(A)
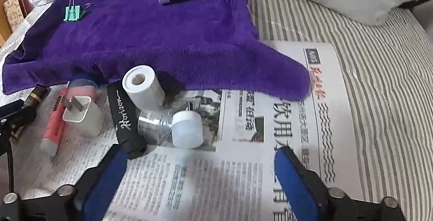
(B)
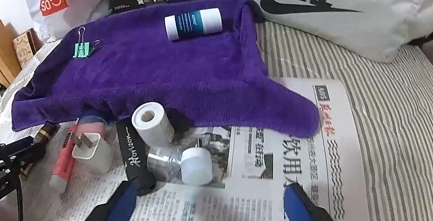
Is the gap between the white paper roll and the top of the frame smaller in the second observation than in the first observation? no
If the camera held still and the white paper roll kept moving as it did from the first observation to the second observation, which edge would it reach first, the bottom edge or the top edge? the bottom edge
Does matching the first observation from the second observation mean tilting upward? no
